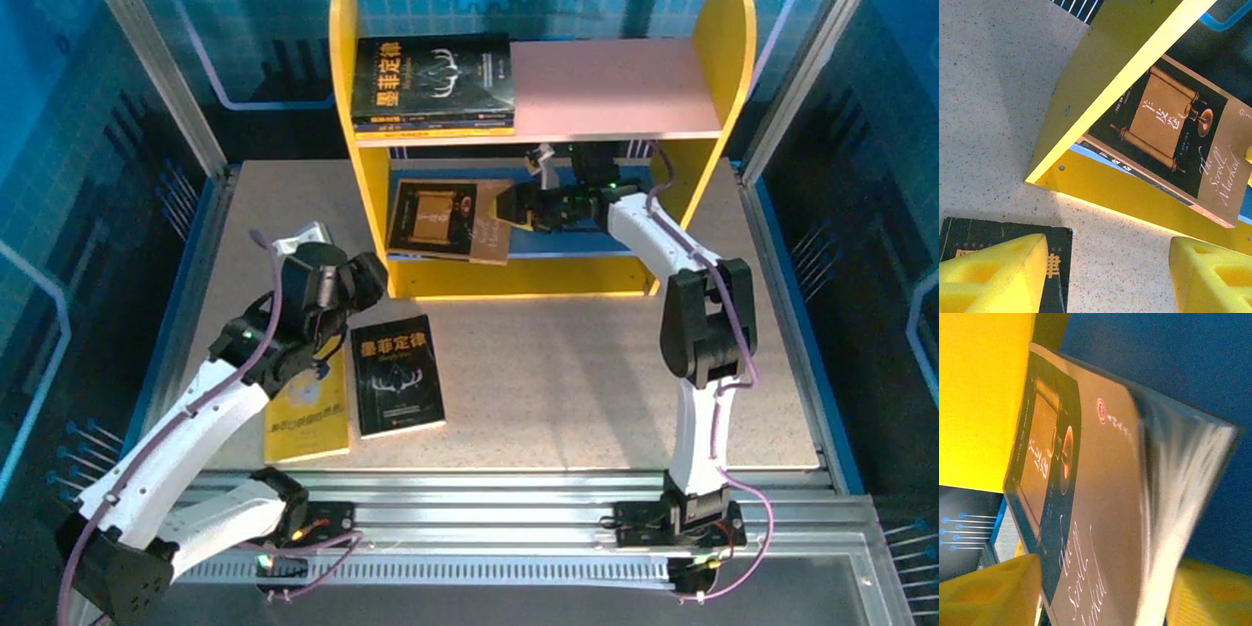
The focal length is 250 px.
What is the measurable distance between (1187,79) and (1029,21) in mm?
323

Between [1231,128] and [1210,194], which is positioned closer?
[1210,194]

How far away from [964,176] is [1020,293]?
0.283 meters

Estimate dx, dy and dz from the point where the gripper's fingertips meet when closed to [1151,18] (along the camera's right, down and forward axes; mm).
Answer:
(27, -112, 47)

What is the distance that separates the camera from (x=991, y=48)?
39.9 cm

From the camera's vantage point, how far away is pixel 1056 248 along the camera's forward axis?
1.035 ft

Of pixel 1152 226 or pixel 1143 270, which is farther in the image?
pixel 1152 226

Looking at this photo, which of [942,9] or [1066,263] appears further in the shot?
[942,9]

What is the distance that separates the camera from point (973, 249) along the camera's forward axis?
10.99 inches

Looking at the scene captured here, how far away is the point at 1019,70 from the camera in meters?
0.409

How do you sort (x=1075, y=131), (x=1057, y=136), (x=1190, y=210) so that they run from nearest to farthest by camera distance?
(x=1075, y=131) < (x=1057, y=136) < (x=1190, y=210)

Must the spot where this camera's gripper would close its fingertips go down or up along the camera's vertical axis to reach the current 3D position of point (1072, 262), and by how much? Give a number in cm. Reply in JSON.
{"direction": "down", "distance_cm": 10.7}

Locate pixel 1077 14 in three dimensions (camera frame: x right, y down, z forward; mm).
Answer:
(-35, -293, 520)

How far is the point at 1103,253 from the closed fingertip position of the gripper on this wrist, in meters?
0.290

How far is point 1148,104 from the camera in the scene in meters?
0.255

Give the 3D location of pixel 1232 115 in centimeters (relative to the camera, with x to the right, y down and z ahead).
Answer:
(16.0, -4.8, 29.0)

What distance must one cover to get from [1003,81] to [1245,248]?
1.790ft

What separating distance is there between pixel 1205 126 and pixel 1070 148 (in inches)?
5.92

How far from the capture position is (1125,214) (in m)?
0.394

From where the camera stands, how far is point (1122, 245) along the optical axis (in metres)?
0.383

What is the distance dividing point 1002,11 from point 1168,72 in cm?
32.8

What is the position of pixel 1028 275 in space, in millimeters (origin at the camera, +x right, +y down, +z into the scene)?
(-20, 35, 75)

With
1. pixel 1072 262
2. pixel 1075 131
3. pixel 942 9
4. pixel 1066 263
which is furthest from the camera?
pixel 942 9

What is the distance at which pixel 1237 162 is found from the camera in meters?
0.279

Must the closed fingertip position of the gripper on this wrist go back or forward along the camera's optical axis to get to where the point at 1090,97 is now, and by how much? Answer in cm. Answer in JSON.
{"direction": "forward", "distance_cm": 10.1}

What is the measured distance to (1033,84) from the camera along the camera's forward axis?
41.2 cm

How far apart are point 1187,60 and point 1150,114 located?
386mm
